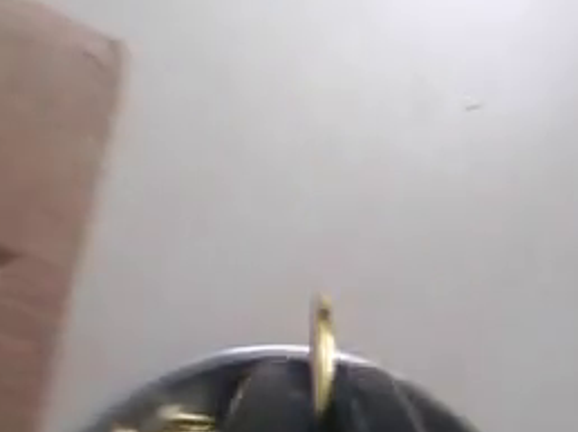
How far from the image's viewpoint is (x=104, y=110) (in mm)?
251

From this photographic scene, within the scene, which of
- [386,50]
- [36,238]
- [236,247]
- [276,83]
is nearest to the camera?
[36,238]

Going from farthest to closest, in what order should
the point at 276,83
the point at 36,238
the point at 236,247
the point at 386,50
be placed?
the point at 386,50, the point at 276,83, the point at 236,247, the point at 36,238

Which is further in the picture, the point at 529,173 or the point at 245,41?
the point at 529,173

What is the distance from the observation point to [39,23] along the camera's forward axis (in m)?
0.252

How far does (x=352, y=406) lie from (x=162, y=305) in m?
0.255

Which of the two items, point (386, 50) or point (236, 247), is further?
point (386, 50)

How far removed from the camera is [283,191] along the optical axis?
39.3 centimetres

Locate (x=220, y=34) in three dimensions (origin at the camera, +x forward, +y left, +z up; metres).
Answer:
(0.405, 0.025, 0.067)

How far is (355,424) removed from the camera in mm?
101

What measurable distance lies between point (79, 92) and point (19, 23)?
0.068ft

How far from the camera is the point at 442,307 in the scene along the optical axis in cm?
40.5

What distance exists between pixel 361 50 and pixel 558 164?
99 mm

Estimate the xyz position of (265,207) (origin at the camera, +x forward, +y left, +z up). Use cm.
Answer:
(38.7, 0.8, 0.3)

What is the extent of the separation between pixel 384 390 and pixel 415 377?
0.284m

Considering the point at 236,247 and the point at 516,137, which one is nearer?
the point at 236,247

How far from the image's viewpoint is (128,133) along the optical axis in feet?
1.223

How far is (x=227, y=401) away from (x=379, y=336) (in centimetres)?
6.8

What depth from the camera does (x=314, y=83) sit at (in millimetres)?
417

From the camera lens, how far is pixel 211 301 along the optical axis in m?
0.364

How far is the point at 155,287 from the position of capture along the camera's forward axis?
1.169ft

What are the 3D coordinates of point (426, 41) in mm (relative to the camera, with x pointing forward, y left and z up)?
(453, -57, 73)

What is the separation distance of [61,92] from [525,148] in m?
0.256
